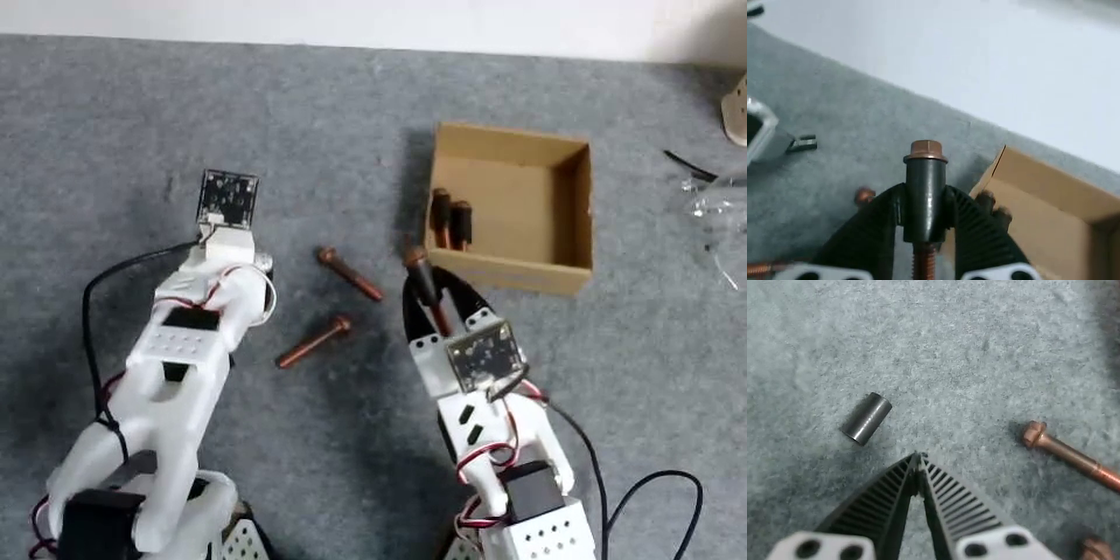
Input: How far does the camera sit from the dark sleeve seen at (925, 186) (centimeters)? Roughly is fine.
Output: 12 cm
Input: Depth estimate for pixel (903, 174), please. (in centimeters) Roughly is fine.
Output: 31 cm
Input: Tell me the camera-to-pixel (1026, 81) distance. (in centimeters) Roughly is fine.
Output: 42 cm
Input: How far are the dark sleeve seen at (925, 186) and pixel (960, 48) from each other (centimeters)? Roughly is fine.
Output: 37 cm
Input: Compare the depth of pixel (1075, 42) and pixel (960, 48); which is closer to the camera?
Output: pixel (1075, 42)
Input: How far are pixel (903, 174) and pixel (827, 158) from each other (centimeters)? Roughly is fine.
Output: 9 cm
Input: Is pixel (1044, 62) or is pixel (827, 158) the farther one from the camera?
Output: pixel (1044, 62)
